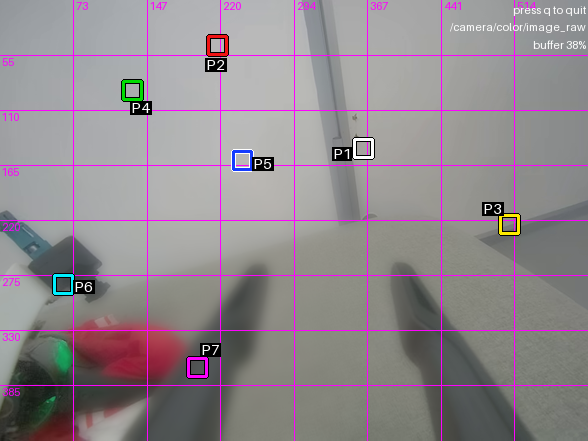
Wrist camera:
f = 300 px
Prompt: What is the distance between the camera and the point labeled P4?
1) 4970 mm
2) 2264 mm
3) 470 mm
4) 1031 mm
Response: 3

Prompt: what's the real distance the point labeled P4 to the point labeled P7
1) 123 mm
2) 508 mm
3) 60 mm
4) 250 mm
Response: 2

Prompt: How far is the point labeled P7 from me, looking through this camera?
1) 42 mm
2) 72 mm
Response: 2

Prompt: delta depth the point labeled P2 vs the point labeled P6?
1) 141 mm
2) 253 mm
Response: 2

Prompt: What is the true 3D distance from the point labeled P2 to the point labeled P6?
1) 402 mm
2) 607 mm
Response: 1

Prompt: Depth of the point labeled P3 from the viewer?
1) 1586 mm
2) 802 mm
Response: 2

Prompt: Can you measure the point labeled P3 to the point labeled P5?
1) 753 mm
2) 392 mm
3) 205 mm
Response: 1

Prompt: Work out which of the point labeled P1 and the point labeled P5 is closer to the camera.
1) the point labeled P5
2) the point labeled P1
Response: 1

